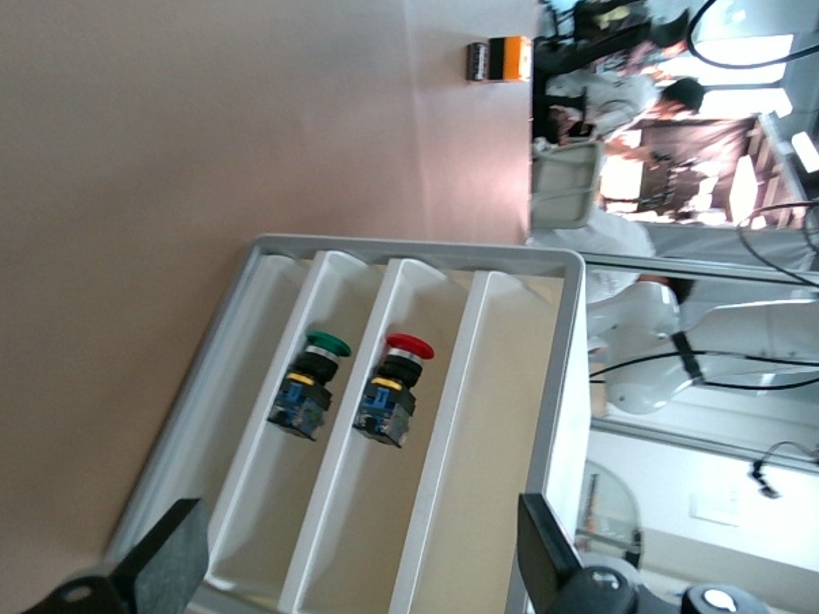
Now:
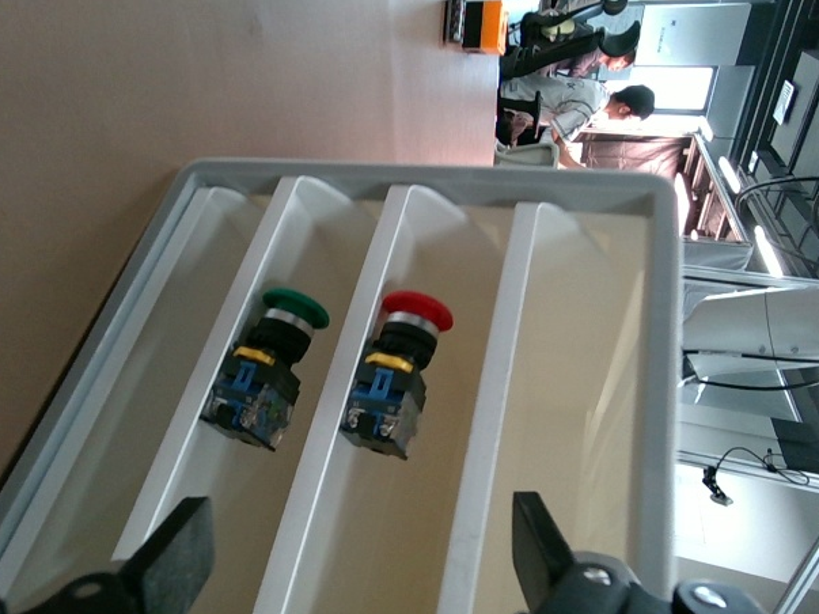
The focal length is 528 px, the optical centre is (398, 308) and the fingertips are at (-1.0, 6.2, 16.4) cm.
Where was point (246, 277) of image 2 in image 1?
[294, 323]
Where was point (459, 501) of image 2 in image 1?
[423, 473]
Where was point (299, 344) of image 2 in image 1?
[330, 369]
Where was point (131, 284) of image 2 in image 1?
[217, 328]
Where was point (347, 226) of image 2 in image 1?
[366, 279]
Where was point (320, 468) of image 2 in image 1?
[340, 452]
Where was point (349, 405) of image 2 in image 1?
[360, 412]
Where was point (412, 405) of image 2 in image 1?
[402, 412]
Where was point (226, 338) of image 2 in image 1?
[282, 365]
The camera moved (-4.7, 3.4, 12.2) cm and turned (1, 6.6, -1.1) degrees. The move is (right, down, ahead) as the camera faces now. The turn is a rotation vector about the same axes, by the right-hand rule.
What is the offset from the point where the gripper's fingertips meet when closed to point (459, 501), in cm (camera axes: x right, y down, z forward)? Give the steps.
In image 1: (423, 473)
Lens distortion: small
Without the rotation = (423, 473) rotated by (-1, -6.6, 1.1) degrees = (359, 483)
Disparity in x = 359 - 459 = -100 px
Pixels from centre = 359 - 398 = -39 px
Depth = (focal length × move right - pixels from centre × move ahead) / disparity = (528 × (-4.7) - (-39) × 12.2) / (-100) = (-2481.6 - (-475.8)) / (-100) = -2005.8 / (-100) = 20.1 cm
Right of the camera = (x - centre x) × depth / focal length = (459 - 398) × 20.1 / 528 = 2.3 cm
Down from the camera = (y - centre y) × depth / focal length = (501 - 308) × 20.1 / 528 = 7.3 cm
From the fingertips = (right, down, depth) - fingertips = (2.3, 7.3, 20.1) - (-1.0, 6.2, 16.4) = (3.3, 1.1, 3.7) cm
Between the fingers? no
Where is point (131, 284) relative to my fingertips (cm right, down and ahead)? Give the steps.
In image 1: (217, 328)
Lens distortion: small
Without the rotation = (217, 328) rotated by (-1, -6.6, 1.1) degrees = (145, 334)
Disparity in y = 334 - 284 = 50 px
Pixels from centre = 334 - 308 = 26 px
Depth = (focal length × move down - pixels from centre × move ahead) / disparity = (528 × 3.4 - 26 × 12.2) / 50 = (1795.2 - 317.2) / 50 = 1478 / 50 = 29.6 cm
Right of the camera = (x - centre x) × depth / focal length = (131 - 398) × 29.6 / 528 = -15.0 cm
Down from the camera = (y - centre y) × depth / focal length = (284 - 308) × 29.6 / 528 = -1.3 cm
From the fingertips = (right, down, depth) - fingertips = (-15.0, -1.3, 29.6) - (-1.0, 6.2, 16.4) = (-14.0, -7.5, 13.2) cm
Between the fingers? no
